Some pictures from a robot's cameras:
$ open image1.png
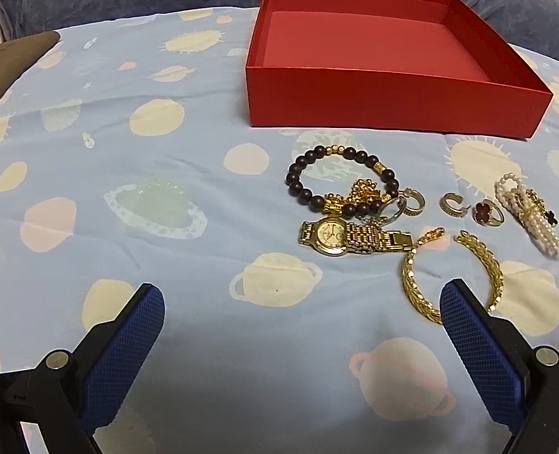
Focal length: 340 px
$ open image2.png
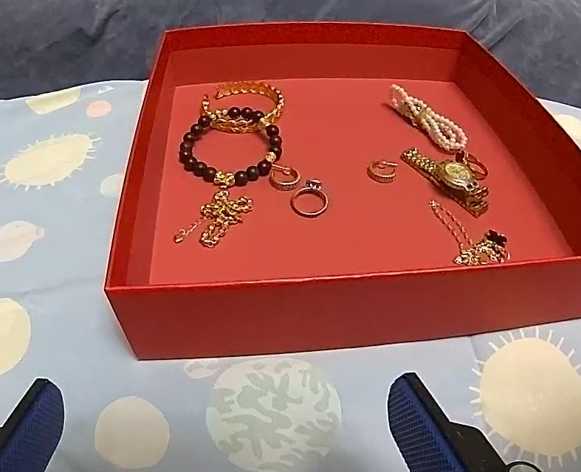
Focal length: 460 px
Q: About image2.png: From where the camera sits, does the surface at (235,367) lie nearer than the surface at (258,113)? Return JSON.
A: {"estimate": true}
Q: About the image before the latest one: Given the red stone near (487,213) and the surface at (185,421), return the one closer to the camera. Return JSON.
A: {"estimate": "surface at (185,421)"}
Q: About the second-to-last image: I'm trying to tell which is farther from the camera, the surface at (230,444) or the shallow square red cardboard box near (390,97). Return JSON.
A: {"estimate": "shallow square red cardboard box near (390,97)"}
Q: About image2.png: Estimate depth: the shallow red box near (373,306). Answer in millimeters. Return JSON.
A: {"estimate_mm": 166}
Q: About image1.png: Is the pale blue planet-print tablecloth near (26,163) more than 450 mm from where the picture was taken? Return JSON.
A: {"estimate": false}
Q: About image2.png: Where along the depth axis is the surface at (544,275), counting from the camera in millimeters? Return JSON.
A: {"estimate_mm": 167}
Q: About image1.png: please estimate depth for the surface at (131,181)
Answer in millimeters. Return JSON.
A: {"estimate_mm": 208}
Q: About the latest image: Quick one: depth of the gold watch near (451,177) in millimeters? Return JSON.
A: {"estimate_mm": 251}
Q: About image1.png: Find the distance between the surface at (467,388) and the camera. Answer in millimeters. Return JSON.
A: {"estimate_mm": 132}
